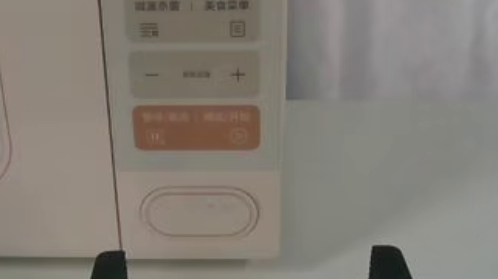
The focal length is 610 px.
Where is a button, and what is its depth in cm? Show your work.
Location: (200, 214)
Edges: (140, 212), (258, 212)
Size in pixels = 258 - 140 = 118 px
True size ~ 5.7 cm
Distance from the camera = focal length * true size / size in pixels = 610 * 5.7 / 118 = 29.5 cm
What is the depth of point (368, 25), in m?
0.59
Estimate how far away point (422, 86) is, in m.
0.61
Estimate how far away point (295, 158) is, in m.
0.43
